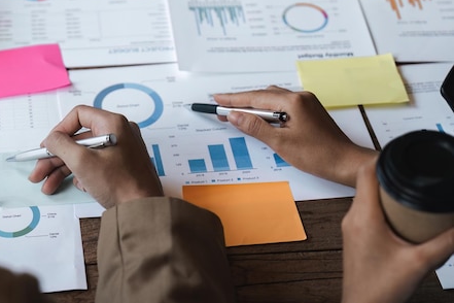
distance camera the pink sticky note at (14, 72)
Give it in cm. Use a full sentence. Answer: The depth at the pink sticky note at (14, 72) is 132 centimetres.
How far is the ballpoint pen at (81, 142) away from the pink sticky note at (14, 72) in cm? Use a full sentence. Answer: The distance from the ballpoint pen at (81, 142) to the pink sticky note at (14, 72) is 18 centimetres.
